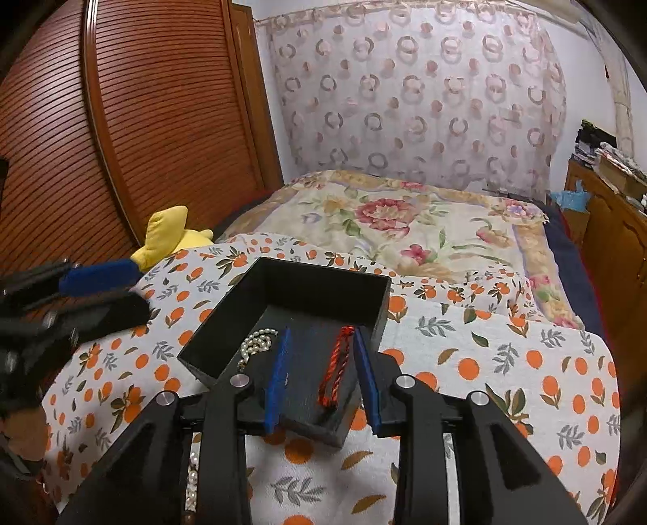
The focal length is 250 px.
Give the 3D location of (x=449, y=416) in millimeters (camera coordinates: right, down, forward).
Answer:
(41, 46, 63)

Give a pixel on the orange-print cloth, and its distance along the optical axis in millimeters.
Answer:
(506,364), 167 millimeters

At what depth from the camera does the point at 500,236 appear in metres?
0.76

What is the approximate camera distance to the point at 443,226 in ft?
2.82

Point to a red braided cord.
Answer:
[336, 372]

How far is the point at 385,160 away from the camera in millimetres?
1780

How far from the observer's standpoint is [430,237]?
81.1 cm

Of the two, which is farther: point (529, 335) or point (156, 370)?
point (156, 370)

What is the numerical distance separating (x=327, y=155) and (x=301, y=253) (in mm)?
1607

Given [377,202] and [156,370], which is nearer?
[156,370]

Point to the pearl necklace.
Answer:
(257,341)

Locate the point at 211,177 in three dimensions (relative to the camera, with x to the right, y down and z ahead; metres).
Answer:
(-0.472, -0.407, 0.940)

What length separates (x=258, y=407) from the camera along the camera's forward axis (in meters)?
0.07

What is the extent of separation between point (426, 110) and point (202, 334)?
191.0 cm

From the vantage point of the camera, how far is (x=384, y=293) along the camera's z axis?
18.0 cm

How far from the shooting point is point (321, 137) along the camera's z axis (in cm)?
186.0

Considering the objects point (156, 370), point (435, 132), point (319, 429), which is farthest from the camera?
point (435, 132)

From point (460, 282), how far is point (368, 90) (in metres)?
1.62

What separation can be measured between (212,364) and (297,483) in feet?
0.40

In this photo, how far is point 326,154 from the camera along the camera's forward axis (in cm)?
195.0
